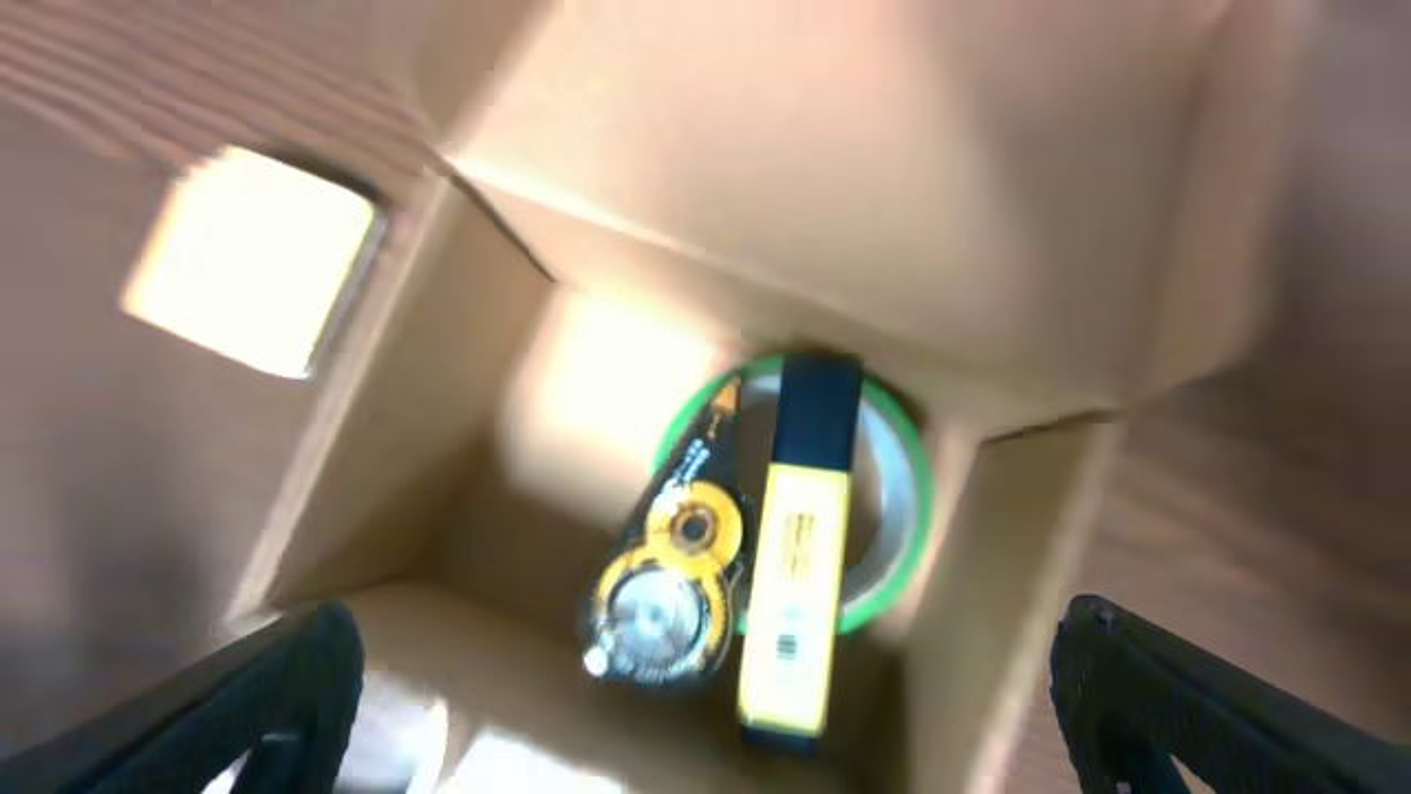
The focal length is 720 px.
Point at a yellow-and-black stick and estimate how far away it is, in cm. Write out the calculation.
Pixel: (794, 554)
Edge pixels: (778, 742), (821, 358)
Span in the image = √((821 - 778)² + (742 - 358)²) = 386 px
Actual span ≈ 11.5 cm
Depth = focal length × actual span / span in the image = 720 × 11.5 / 386 = 21.5 cm
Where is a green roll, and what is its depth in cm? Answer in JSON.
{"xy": [894, 473], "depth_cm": 22.9}
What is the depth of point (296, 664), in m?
0.083
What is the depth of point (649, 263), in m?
0.219
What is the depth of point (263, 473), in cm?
29.9
